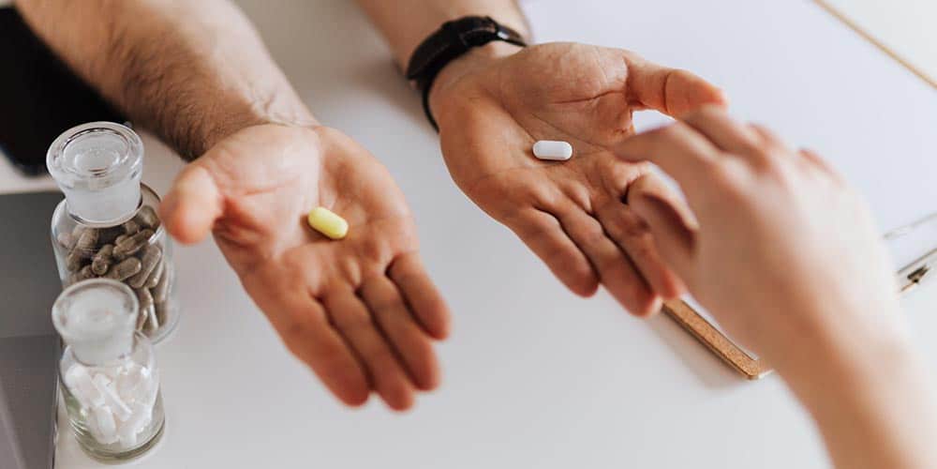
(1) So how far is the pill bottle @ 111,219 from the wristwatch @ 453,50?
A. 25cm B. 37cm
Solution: A
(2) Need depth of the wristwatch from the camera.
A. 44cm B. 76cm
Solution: B
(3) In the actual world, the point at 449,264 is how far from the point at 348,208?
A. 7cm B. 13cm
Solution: A
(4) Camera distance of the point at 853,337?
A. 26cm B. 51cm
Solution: B
